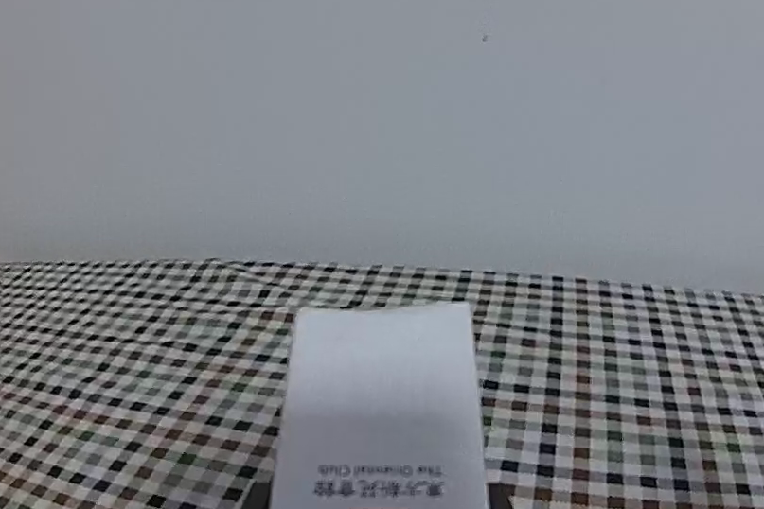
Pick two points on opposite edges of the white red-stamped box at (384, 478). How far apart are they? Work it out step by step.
Actual span: about 4.2 cm
Edge pixels: (273, 483), (484, 475)
Span in pixels = sqrt((484 - 273)^2 + (483 - 475)^2) = 211 px
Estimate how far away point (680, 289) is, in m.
0.317
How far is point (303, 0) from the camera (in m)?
0.285
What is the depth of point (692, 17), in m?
0.244
